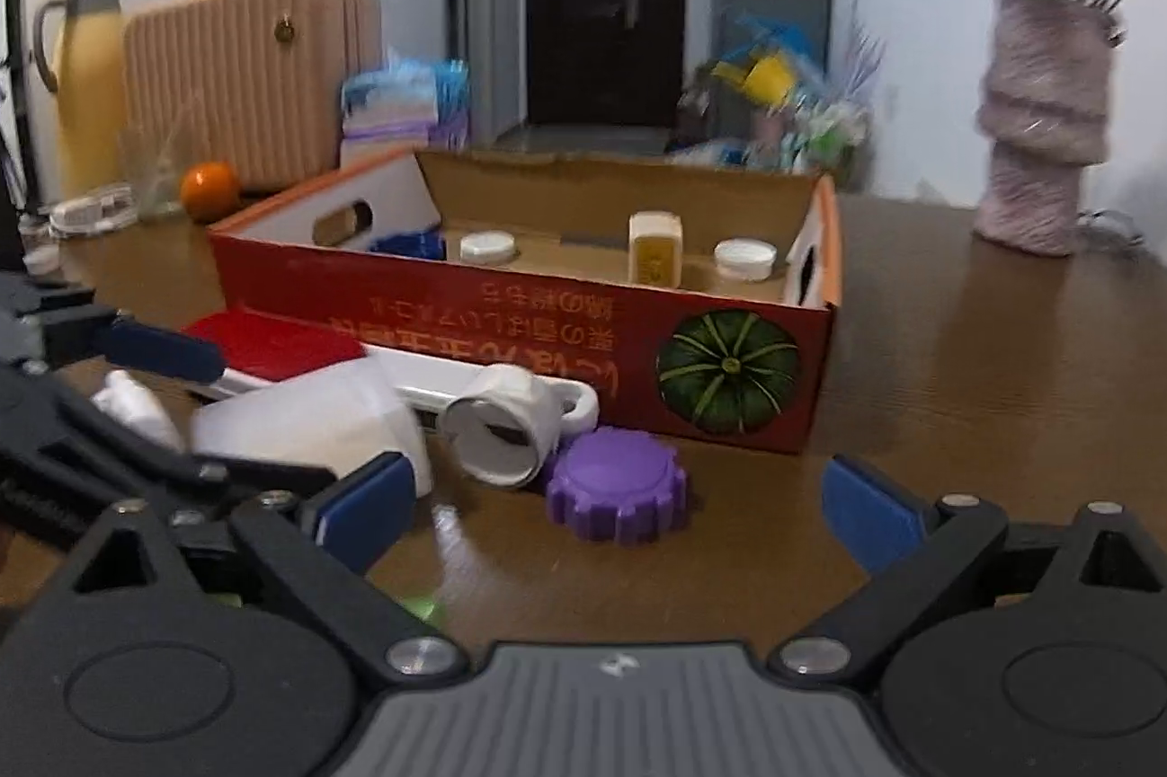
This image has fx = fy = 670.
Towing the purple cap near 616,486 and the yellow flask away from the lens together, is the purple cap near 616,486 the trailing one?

yes

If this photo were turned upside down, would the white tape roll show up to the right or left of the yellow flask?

left

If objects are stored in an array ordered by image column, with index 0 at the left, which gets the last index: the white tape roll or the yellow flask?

the white tape roll

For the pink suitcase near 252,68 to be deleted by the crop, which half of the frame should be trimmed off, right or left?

left

